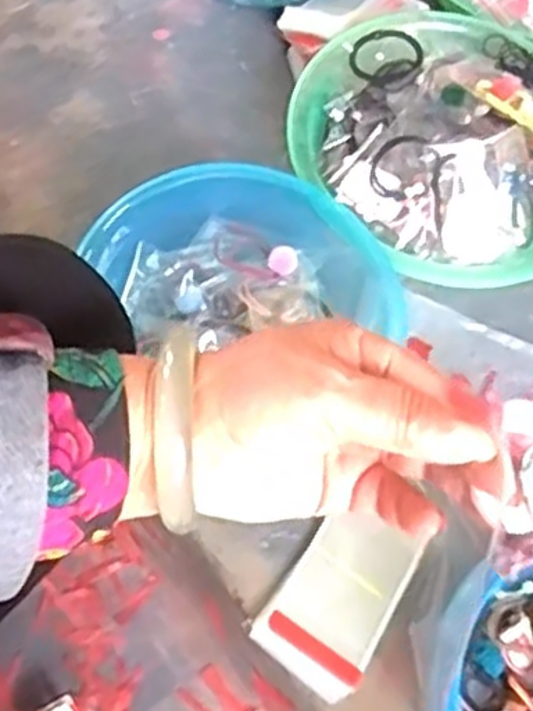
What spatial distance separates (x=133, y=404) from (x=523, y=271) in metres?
0.414

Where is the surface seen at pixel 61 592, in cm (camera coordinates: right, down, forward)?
(-17.1, 19.3, 78.0)

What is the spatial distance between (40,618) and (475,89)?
0.545 m

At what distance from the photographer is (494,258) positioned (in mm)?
685

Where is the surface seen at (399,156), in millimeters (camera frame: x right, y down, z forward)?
(98, -149, 680)

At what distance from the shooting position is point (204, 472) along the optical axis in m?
0.335

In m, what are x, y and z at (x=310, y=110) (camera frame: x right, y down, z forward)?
(0.035, -0.191, 0.701)

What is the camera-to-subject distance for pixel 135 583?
79.1 cm

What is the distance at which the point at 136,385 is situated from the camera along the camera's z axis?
0.332 metres

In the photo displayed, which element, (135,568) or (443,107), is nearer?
(443,107)

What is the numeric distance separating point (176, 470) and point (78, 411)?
0.041 meters

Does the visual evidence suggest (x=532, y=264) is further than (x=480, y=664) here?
Yes

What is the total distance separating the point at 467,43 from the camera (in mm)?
726

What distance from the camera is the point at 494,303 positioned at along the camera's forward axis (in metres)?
0.727

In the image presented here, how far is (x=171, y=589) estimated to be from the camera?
79.3 cm

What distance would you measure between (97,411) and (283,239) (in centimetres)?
35.8

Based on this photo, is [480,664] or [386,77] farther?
[386,77]

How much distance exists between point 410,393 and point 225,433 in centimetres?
6.5

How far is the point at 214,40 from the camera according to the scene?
0.775 metres

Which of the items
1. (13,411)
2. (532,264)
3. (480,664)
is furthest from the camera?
(532,264)

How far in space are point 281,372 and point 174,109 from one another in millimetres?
482

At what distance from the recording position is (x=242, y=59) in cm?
77.3

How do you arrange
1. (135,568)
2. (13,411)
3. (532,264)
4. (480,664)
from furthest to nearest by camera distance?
1. (135,568)
2. (532,264)
3. (480,664)
4. (13,411)
